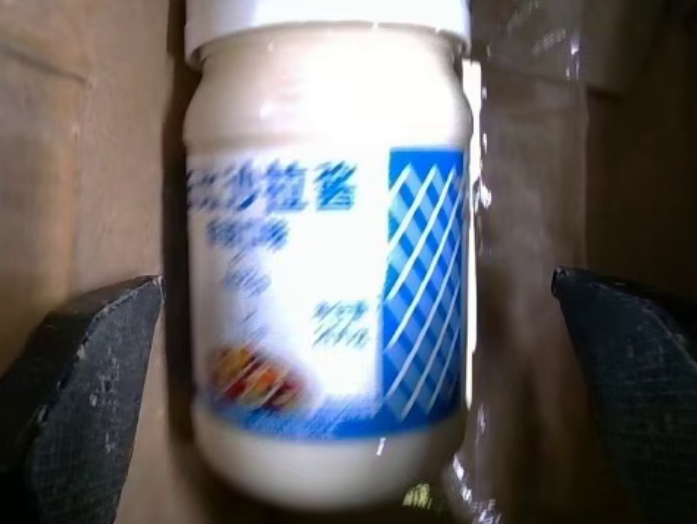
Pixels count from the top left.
how far away is pixel (x=290, y=81) from the camera in this shot
Report lengths in centimetres. Number only.
9.3
Pixel (x=371, y=102) — depth? Report lengths in centimetres. Number only.
9.2
Where along the depth axis is pixel (x=455, y=437), counting from the camera? Report lengths in centimetres. Number only.
11.1
Please verify whether the lens is less than 20 centimetres from pixel (x=584, y=196). Yes or no?
yes
